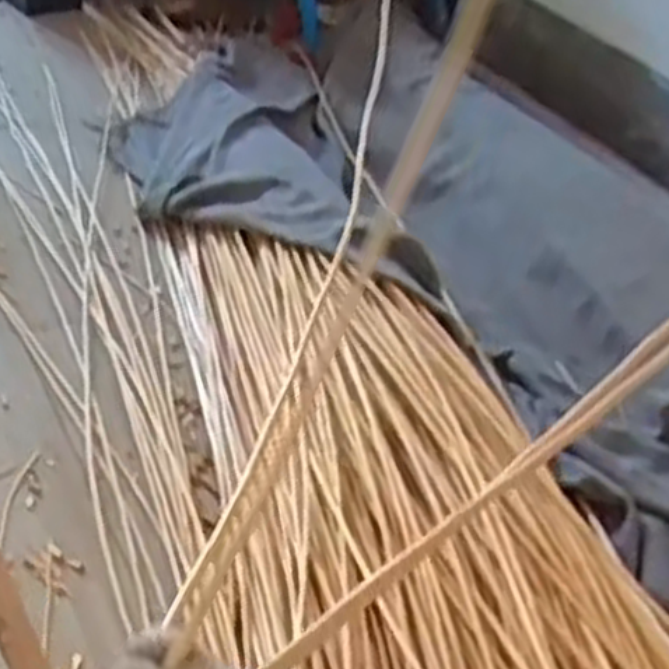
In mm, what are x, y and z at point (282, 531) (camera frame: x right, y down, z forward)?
(-53, 199, 1123)

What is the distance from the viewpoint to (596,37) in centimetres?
207.9

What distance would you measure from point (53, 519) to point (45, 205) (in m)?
0.635

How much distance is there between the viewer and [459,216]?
5.497 feet

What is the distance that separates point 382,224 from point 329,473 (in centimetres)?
40.9

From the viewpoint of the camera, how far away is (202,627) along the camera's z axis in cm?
105.5

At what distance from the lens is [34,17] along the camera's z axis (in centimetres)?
219.8

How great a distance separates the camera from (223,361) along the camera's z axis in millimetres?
1382

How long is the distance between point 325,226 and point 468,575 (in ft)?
1.986

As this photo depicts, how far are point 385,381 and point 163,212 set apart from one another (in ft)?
1.602

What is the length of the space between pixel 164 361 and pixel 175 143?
22.07 inches

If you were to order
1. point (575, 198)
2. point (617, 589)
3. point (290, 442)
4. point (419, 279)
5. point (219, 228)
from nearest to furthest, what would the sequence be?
point (617, 589)
point (290, 442)
point (419, 279)
point (219, 228)
point (575, 198)

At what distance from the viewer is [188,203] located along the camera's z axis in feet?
5.071

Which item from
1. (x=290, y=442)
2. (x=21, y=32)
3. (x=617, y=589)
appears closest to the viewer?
(x=617, y=589)

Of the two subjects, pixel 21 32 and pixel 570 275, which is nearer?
pixel 570 275

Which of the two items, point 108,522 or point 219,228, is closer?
point 108,522

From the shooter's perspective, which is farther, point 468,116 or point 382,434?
point 468,116

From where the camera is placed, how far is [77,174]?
1.693m

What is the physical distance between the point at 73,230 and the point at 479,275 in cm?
58.3

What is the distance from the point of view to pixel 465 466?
3.842 feet

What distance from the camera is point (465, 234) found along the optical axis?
1.646 m

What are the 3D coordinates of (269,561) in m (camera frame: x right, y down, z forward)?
(-0.065, 0.228, 1.108)

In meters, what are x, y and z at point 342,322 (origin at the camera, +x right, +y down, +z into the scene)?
(0.008, -0.013, 1.316)
